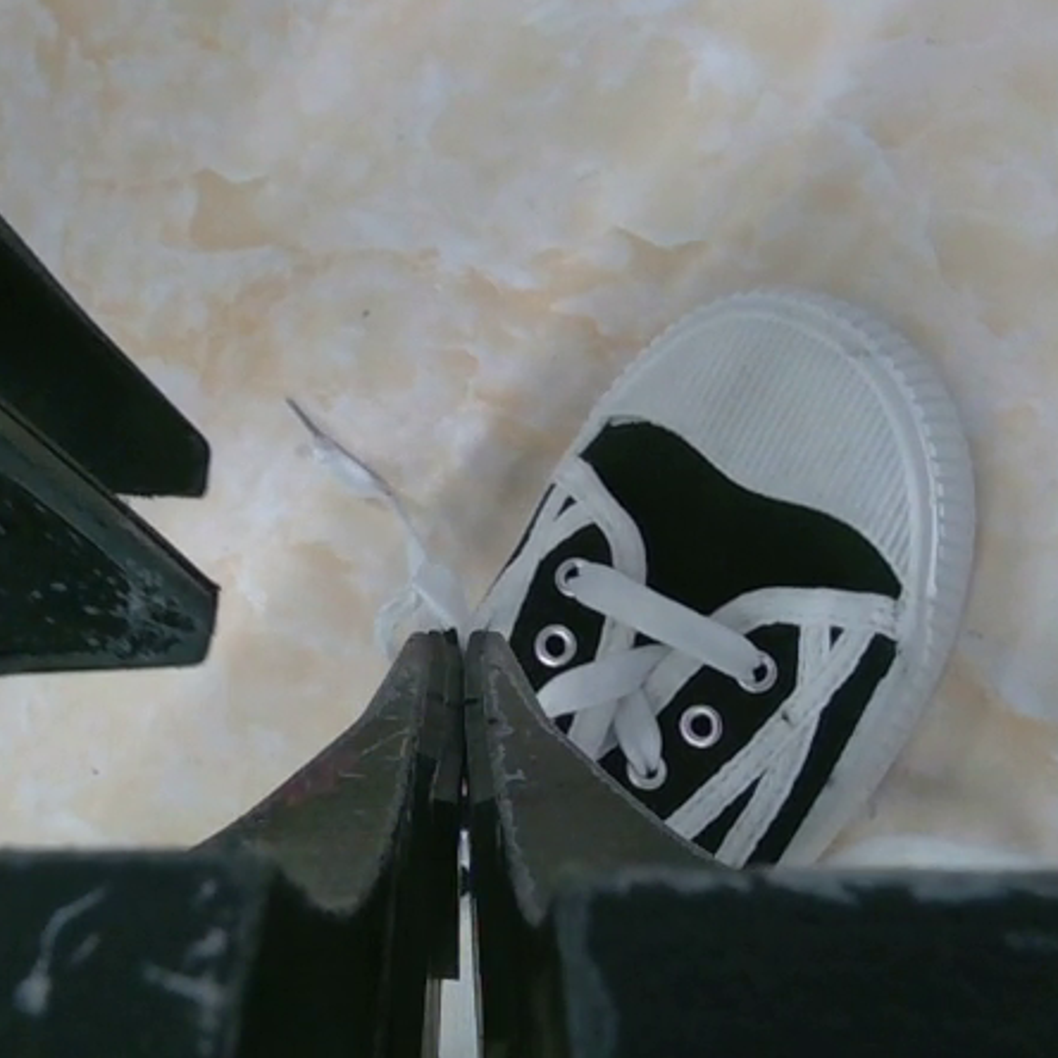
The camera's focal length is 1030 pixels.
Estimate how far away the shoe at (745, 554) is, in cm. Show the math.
True size ≈ 9.3 cm
Endpoints: (575, 443), (937, 679)
Apparent size = √((937 - 575)² + (679 - 443)²) = 432 px
Depth = focal length · true size / apparent size = 1030 · 9.3 / 432 = 22.2 cm
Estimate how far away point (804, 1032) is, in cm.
3.0
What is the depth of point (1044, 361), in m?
0.24
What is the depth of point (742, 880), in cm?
3.3
